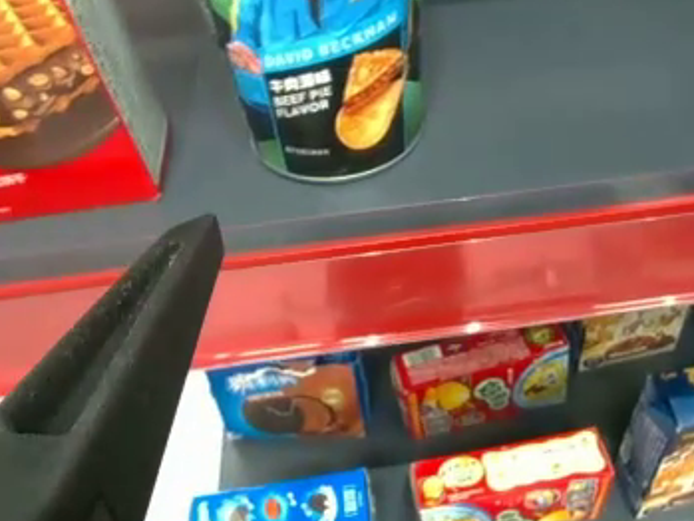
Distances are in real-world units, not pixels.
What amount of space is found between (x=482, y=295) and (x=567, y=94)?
0.287 ft

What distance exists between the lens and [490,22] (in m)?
0.290

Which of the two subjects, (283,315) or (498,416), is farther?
(498,416)

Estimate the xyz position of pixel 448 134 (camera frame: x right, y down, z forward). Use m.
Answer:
(0.037, -0.045, 0.233)

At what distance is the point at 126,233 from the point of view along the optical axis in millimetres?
224

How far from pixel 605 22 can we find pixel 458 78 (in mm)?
81

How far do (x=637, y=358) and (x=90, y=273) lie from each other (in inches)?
20.87

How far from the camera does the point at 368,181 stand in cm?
22.0

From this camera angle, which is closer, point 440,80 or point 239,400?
point 440,80

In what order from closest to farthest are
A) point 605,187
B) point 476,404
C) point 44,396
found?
point 44,396 → point 605,187 → point 476,404

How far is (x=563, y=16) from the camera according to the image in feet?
0.946

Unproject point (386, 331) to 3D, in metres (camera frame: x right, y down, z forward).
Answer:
(0.015, 0.025, 0.231)

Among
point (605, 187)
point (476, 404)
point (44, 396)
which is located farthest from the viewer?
point (476, 404)

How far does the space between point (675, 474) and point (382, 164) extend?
0.389 metres

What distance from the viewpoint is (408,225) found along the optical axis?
0.692 feet

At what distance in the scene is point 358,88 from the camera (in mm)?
209

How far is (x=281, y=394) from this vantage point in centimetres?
58.9

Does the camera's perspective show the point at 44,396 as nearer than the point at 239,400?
Yes

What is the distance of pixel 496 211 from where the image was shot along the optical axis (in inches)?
8.20

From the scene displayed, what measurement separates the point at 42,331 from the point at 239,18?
0.400 ft

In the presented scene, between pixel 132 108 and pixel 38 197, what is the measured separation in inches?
1.80

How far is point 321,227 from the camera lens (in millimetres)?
213

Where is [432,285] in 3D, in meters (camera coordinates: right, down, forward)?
(0.030, 0.008, 0.220)
